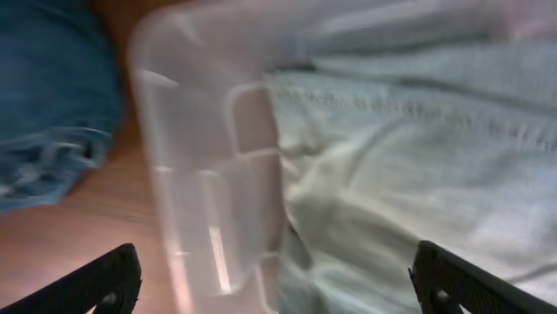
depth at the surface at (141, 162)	308 millimetres
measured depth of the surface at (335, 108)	281 millimetres
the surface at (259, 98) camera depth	290 millimetres
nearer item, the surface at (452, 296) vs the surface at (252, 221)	the surface at (452, 296)
